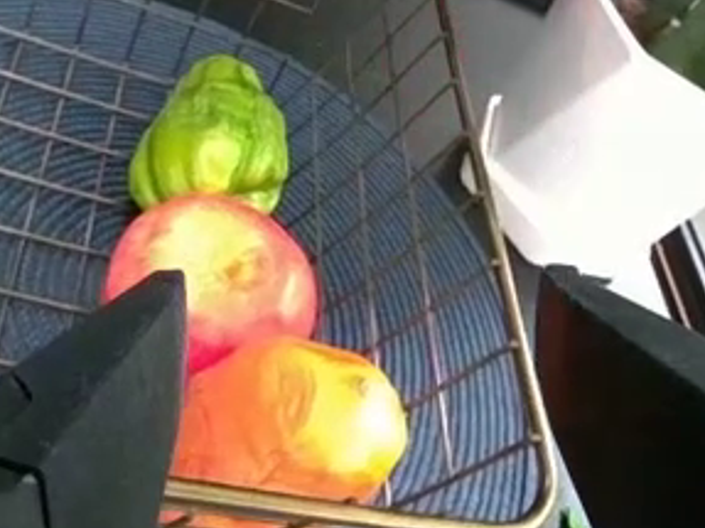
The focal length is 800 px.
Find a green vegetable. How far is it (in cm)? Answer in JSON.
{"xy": [210, 131], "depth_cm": 31.6}
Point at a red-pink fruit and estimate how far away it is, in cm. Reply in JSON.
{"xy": [217, 273], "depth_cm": 26.4}
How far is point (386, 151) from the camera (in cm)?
45.6
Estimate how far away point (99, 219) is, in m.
0.34
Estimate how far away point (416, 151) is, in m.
0.47
